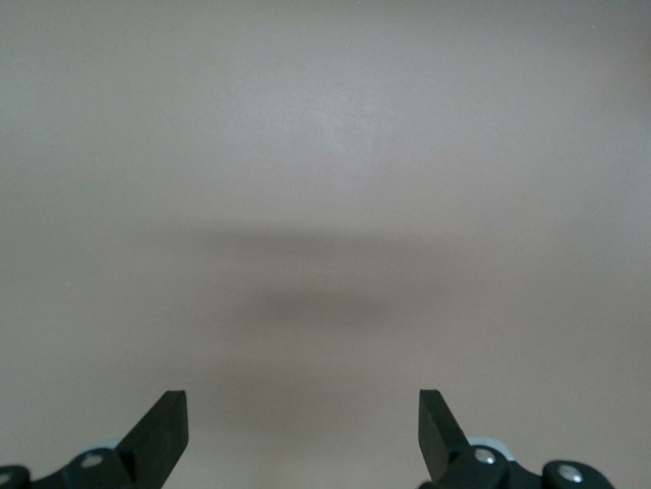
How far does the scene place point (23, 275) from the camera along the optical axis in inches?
20.66

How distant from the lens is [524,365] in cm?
55.0

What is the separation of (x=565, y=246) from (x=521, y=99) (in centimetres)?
19.9

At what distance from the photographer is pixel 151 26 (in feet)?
1.51

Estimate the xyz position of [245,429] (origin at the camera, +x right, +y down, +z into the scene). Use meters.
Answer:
(-0.120, 0.261, 0.568)

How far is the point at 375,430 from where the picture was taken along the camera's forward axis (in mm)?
568

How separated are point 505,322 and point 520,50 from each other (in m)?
0.35

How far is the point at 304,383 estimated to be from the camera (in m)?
0.55

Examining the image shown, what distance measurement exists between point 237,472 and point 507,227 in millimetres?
523

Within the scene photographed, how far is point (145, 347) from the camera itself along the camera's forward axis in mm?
541

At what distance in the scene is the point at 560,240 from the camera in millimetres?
516

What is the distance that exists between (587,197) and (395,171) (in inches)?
9.90

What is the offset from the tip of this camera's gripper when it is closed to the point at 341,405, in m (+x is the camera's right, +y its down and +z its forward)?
(0.028, 0.161, 0.394)

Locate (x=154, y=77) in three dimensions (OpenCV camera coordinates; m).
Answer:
(-0.210, -0.206, 0.471)

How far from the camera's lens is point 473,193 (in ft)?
1.65

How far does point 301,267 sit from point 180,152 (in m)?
0.21

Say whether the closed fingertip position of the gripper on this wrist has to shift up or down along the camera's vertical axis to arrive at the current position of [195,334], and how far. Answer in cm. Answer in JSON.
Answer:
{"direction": "down", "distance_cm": 5.7}

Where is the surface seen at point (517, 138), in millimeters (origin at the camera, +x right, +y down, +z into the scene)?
(234, -137, 486)

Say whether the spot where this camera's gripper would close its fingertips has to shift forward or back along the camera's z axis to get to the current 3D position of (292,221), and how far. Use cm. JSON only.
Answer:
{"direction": "forward", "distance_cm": 34.8}

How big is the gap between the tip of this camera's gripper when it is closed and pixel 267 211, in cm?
36.4

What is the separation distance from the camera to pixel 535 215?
1.668 feet

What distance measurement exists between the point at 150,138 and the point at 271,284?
23.8 cm
